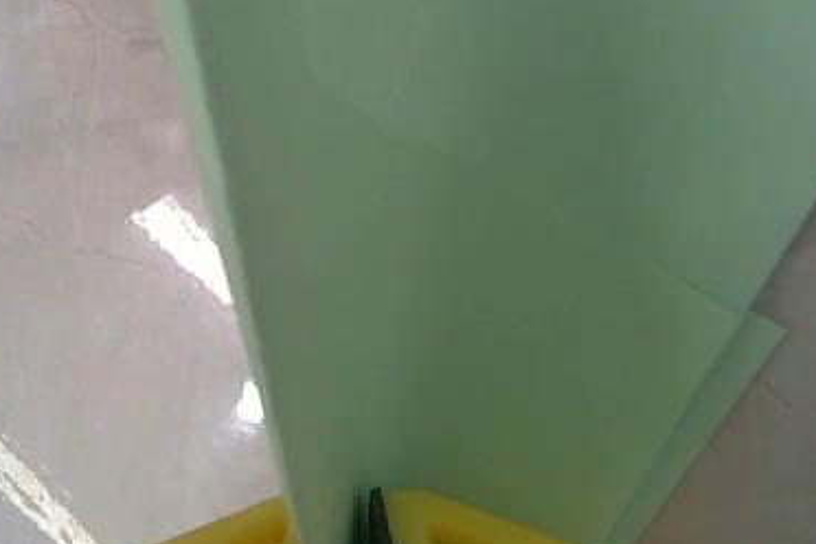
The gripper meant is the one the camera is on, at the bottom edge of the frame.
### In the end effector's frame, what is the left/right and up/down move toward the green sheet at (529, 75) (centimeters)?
right 1.7 centimeters, up 4.7 centimeters

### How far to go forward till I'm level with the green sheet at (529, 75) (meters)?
about 0.014 meters

